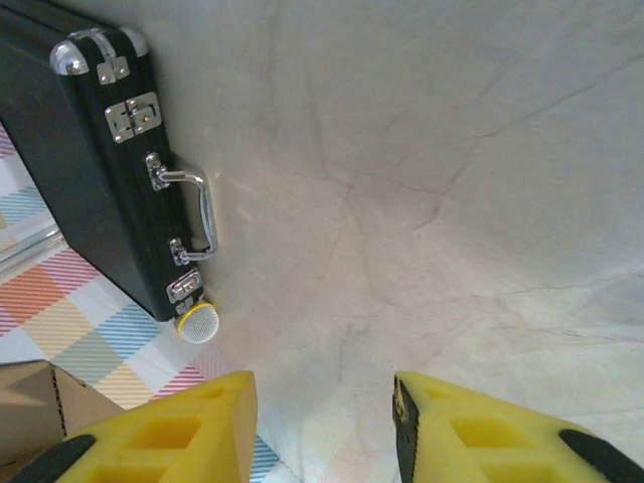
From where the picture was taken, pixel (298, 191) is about 27.0 cm away.
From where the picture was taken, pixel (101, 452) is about 6.1 cm away.
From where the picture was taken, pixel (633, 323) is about 17.5 cm away.
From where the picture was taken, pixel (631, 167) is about 14.4 cm away.
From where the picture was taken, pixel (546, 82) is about 14.5 cm away.
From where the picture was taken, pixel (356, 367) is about 35.4 cm away.
